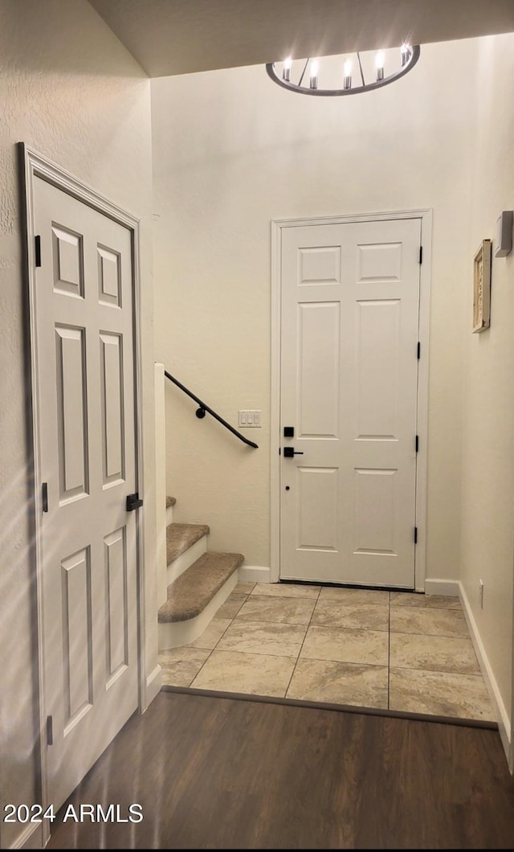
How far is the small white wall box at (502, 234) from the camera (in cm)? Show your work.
Edge pixels: (506, 210), (502, 258)
True size ≈ 17.8 cm
Size in the image = √((506 - 502)² + (258 - 210)²) = 48 px
Focal length ≈ 610 px
Distance from the camera = focal length · true size / size in the image = 610 · 17.8 / 48 = 226.2 cm
